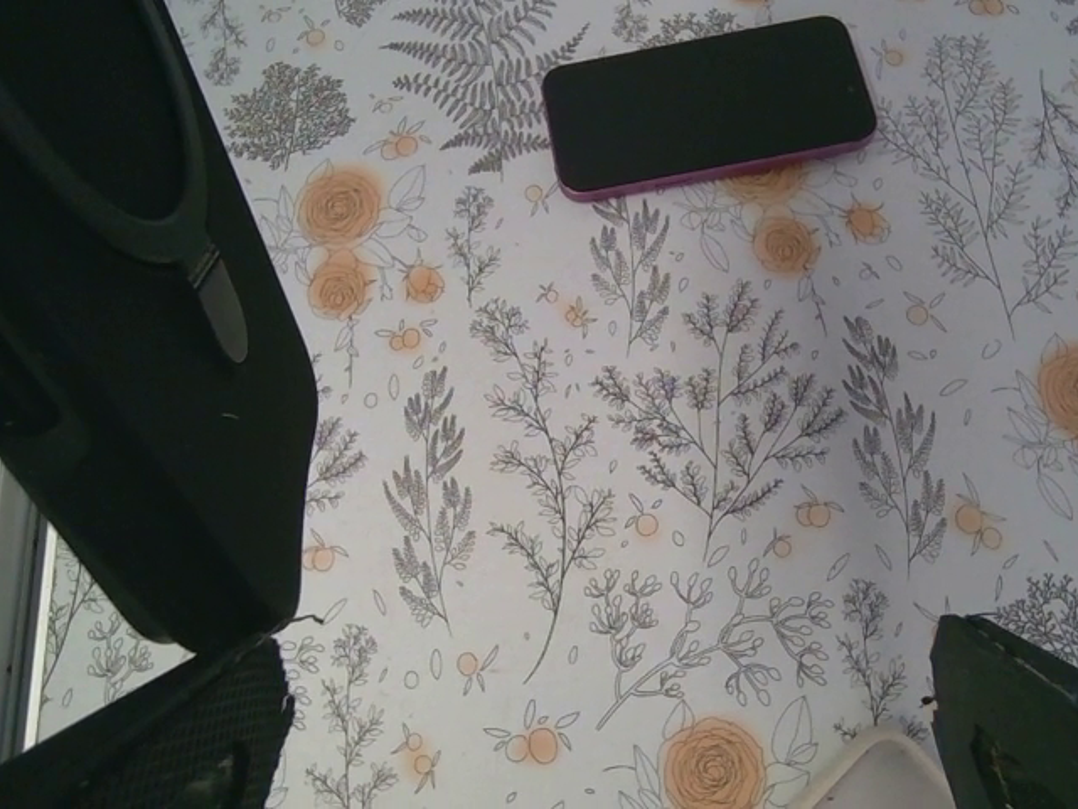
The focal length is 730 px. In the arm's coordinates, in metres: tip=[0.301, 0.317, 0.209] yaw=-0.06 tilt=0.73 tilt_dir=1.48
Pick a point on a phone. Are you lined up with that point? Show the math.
Phone: at (736, 101)
Spot straight below the gripper: (608, 637)
Gap right in the picture ≈ 0.059 m
Gap up in the picture ≈ 0.235 m
Picture right, in the arm's axes = (cos(yaw), sin(yaw)) = (cos(-0.06), sin(-0.06)) = (0.998, -0.060)
Picture up, in the arm's axes = (-sin(yaw), cos(yaw)) = (0.060, 0.998)
Move = gap right × picture right + gap up × picture up = 0.059 × (0.998, -0.060) + 0.235 × (0.060, 0.998) = (0.073, 0.231) m
Goal = tip + move = (0.301, 0.317) + (0.073, 0.231) = (0.374, 0.548) m
Distance to move = √(0.073² + 0.231²) = 0.242 m
Lined up (within 0.02 m)? 0.242 ≥ 0.02, so no
